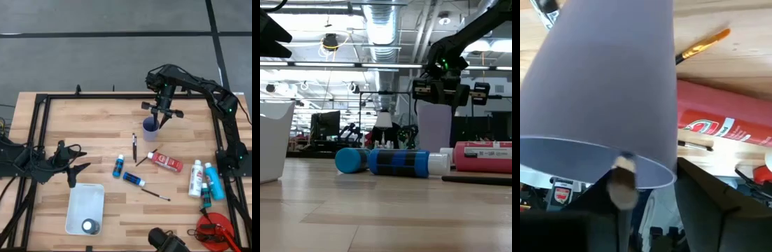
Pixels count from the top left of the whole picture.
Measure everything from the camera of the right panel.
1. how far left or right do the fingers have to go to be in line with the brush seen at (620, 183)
Just about 0.6 in to the left.
